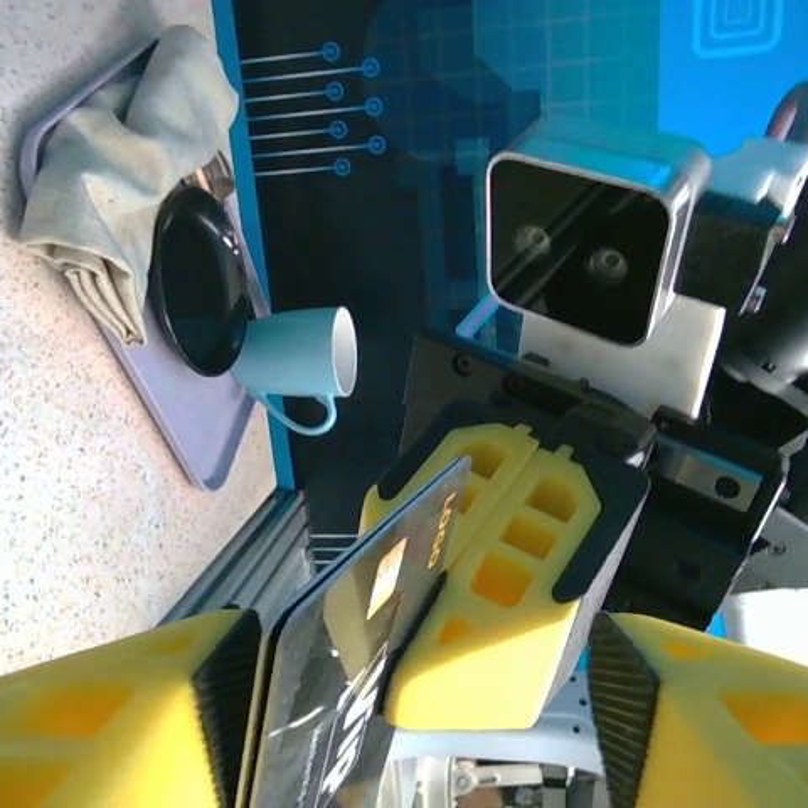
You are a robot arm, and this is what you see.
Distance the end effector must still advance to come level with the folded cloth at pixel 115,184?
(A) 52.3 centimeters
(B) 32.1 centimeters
B
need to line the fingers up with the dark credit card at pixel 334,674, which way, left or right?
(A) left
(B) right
A
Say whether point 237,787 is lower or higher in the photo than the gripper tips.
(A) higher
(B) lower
B
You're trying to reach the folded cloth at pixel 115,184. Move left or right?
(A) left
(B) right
A
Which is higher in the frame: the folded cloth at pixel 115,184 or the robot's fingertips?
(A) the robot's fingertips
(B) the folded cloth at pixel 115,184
B
